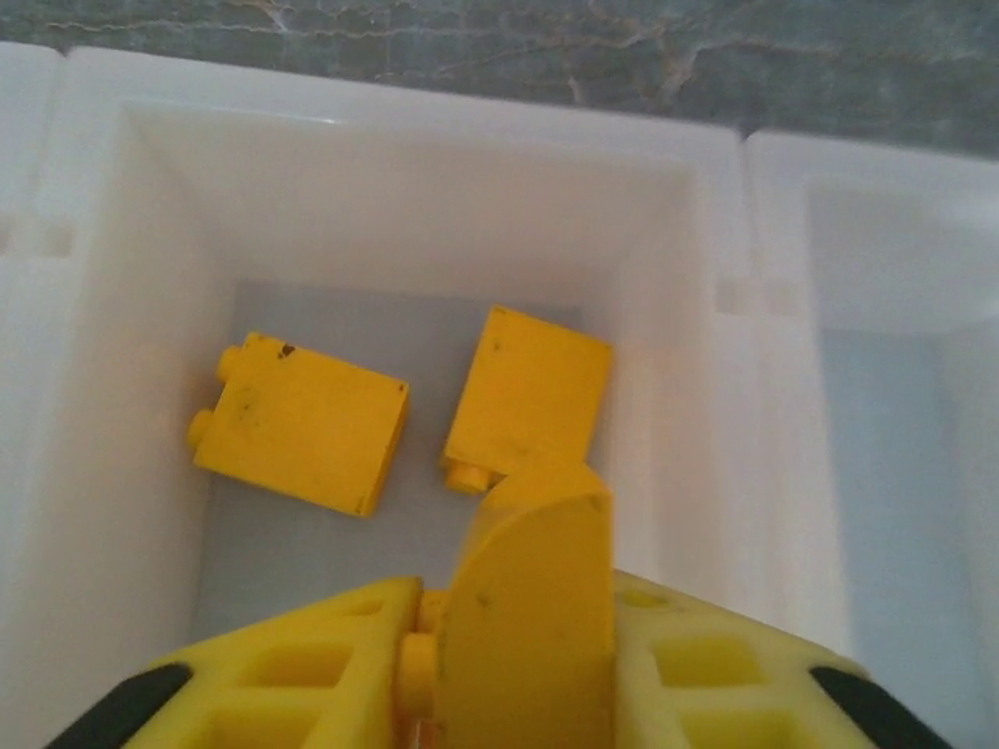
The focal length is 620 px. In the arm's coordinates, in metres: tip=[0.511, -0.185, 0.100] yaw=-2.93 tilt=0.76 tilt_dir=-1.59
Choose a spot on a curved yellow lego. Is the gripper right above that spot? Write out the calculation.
Curved yellow lego: at (531, 609)
Going straight down, the gripper lands at: (499, 603)
Offset right in the picture: about -0.003 m
Offset up in the picture: about 0.002 m
Picture right, in the arm's axes = (cos(yaw), sin(yaw)) = (cos(-2.93), sin(-2.93)) = (-0.978, -0.210)
Picture up, in the arm's axes = (-sin(yaw), cos(yaw)) = (0.210, -0.978)
Move = offset right * picture right + offset up * picture up = -0.003 * (-0.978, -0.210) + 0.002 * (0.210, -0.978) = (0.003, -0.001) m
Goal = tip + move = (0.511, -0.185) + (0.003, -0.001) = (0.514, -0.186) m
Length of the move = sqrt(0.003^2 + (-0.001)^2) = 0.003 m
Lined up (within 0.02 m)? 0.003 < 0.02, so yes
